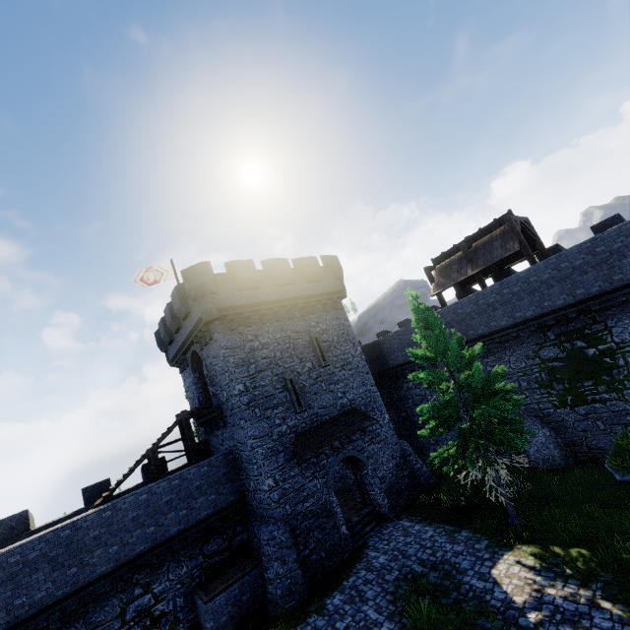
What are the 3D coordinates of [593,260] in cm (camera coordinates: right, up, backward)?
(1336, 262, -1513)

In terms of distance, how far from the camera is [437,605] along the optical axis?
432 inches

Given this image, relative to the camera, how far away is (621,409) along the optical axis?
1553 centimetres

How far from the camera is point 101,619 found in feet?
44.1

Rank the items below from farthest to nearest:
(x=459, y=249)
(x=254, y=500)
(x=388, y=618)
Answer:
1. (x=459, y=249)
2. (x=254, y=500)
3. (x=388, y=618)

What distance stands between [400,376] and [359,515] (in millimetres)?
10802

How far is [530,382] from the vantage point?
18.5 metres

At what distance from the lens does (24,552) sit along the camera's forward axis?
12680mm

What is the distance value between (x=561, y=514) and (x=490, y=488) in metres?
4.24

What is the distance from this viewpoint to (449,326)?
69.9ft

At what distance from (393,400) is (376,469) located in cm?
768

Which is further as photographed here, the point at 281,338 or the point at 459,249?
the point at 459,249

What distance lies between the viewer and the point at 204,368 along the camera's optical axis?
19.5m

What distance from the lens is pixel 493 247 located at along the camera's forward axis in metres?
19.4

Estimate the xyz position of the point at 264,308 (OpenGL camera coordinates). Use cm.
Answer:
(-308, 39, -1912)

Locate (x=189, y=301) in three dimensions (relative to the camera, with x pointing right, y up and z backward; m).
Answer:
(-7.47, 0.79, -18.75)

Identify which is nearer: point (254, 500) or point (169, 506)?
point (169, 506)

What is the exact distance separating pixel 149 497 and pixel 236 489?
4.44 metres

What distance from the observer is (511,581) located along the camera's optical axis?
1052 cm

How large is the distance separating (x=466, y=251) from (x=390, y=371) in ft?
36.1

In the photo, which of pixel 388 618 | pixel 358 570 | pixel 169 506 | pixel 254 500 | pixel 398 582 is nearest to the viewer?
pixel 388 618

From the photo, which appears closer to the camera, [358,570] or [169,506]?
[358,570]

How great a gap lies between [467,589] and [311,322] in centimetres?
1472
